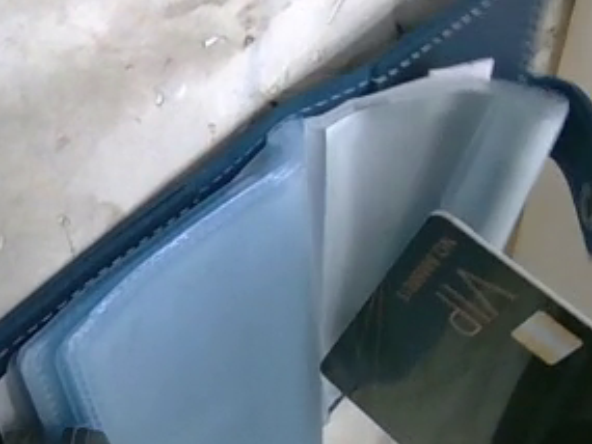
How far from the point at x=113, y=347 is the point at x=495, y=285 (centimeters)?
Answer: They're about 8.1 centimetres apart.
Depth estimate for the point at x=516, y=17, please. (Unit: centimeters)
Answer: About 21.4 centimetres from the camera.
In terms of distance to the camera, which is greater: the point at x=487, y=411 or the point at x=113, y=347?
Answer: It would be the point at x=487, y=411.
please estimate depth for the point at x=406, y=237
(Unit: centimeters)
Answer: Around 20.3 centimetres.
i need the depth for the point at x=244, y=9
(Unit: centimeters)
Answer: The depth is 15.1 centimetres.
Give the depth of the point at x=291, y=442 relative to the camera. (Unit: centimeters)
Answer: I'd say 20.1 centimetres.
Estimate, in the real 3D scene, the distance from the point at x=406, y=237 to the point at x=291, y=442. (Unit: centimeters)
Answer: Looks like 5.1 centimetres.
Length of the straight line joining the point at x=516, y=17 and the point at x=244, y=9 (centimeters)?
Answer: My estimate is 8.4 centimetres.
